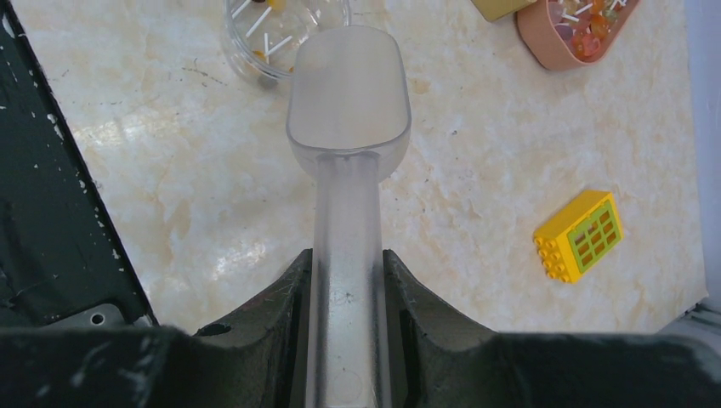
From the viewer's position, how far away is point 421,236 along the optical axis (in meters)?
0.363

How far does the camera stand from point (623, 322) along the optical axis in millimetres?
504

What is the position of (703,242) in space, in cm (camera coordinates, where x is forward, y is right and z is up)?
(58.8, 55.4, -5.8)

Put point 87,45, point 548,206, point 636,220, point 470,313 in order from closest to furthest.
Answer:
point 87,45 < point 470,313 < point 548,206 < point 636,220

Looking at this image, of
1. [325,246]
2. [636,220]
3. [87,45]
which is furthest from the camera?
[636,220]

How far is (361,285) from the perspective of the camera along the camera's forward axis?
0.394 feet

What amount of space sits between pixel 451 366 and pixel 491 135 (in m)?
0.373

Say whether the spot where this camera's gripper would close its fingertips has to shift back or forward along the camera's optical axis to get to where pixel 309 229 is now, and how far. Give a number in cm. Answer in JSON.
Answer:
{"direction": "forward", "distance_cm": 17.1}

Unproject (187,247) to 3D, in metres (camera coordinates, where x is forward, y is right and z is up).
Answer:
(0.283, -0.134, -0.032)

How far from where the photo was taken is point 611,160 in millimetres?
460

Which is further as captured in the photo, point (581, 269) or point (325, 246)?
point (581, 269)

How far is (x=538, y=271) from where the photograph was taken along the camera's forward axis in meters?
0.431

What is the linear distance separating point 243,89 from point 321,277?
0.217m

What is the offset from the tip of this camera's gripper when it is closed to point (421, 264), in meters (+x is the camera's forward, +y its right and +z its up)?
(0.218, 0.064, -0.038)

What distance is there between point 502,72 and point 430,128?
10.5cm

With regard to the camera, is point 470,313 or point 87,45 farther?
point 470,313

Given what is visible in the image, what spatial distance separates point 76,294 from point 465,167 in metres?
0.344

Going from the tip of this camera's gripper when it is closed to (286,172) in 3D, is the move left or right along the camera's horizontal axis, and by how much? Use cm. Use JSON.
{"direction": "left", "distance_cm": 5.8}

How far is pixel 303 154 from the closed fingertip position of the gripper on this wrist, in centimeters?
4.6

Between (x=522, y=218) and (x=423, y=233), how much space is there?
0.424ft

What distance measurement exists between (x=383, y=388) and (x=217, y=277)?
22.3cm

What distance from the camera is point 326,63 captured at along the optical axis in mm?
165

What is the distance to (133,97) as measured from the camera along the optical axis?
0.852 feet

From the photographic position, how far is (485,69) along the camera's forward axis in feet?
1.221

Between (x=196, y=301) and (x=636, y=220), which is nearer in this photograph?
(x=196, y=301)

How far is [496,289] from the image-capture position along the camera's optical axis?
40.8 centimetres

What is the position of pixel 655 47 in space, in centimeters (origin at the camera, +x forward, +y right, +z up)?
(47.0, 38.1, 20.6)
